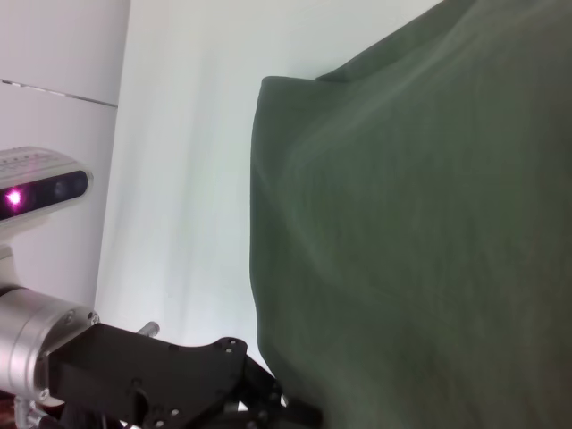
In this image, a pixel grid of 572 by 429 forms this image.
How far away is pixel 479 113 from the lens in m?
0.25

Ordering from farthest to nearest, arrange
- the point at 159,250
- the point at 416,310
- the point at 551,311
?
the point at 159,250 > the point at 416,310 > the point at 551,311

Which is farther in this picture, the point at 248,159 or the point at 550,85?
the point at 248,159

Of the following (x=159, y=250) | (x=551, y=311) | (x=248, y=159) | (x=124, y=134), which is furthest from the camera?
(x=124, y=134)

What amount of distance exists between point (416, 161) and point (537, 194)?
0.07m

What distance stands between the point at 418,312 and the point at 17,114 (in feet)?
2.40

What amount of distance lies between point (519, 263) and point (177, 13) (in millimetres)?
531

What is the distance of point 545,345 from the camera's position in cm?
21.2

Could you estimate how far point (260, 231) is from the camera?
376 mm

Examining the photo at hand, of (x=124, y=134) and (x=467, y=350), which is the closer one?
(x=467, y=350)

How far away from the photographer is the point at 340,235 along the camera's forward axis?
0.31 m

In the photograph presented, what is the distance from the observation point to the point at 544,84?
0.22 m

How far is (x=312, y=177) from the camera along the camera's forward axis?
0.34m

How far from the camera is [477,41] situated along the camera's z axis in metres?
0.25

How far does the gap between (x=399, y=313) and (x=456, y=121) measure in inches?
3.86

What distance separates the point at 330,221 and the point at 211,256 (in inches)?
7.63

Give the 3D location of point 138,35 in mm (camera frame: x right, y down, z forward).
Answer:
(-213, -251, 758)

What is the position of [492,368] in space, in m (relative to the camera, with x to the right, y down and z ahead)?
(0.084, 0.064, 0.230)

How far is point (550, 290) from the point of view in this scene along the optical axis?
211 millimetres

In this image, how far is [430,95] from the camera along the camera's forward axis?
27.3 centimetres

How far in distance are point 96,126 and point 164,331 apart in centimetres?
43.3

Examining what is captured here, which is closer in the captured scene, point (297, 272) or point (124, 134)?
point (297, 272)

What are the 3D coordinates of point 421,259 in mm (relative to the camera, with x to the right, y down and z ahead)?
(64, 21, 265)
